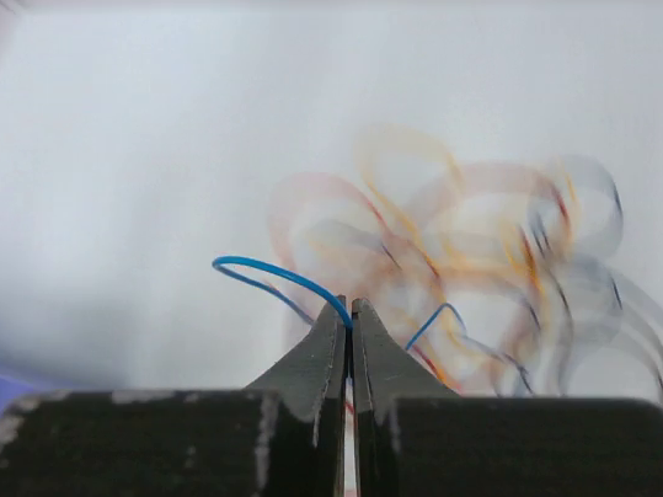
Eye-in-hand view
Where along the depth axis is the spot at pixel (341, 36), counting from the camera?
58.6 cm
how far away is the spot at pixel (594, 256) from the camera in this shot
40.4 cm
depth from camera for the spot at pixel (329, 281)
47.3 cm
